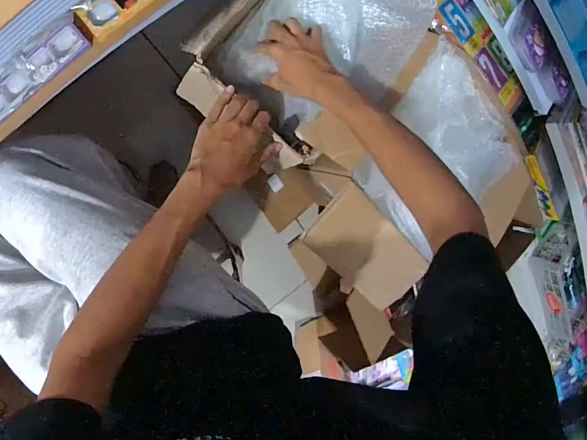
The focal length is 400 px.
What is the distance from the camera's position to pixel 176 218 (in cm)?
39.9

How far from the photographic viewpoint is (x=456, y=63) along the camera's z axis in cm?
56.6

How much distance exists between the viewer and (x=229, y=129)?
0.479 metres

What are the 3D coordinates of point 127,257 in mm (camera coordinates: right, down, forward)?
(-158, 39, 366)

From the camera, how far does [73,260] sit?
39.3cm

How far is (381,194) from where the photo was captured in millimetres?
562

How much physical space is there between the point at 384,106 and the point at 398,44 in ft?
0.362

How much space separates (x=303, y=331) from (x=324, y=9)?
33.56 inches

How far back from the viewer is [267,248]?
107.2 cm

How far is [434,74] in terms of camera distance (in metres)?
0.561

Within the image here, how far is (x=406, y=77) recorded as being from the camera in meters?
0.557

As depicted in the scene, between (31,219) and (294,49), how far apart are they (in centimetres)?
39.7

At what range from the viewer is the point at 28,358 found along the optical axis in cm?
40.3

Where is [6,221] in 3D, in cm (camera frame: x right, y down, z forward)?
(-32.6, 1.0, 37.9)

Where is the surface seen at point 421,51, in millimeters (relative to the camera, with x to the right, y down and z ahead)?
(211, -242, 562)
